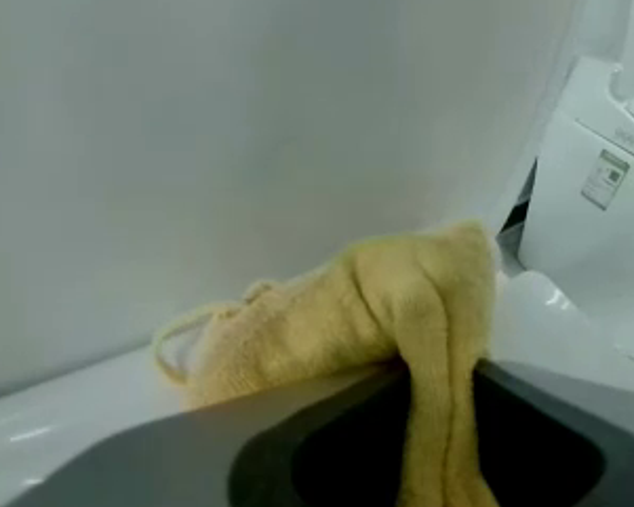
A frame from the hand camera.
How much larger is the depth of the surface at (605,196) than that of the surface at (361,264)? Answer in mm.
286 millimeters
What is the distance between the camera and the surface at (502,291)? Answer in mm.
142 millimeters
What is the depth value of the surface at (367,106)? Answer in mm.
87 millimeters
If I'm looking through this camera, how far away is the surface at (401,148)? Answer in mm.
103 millimeters
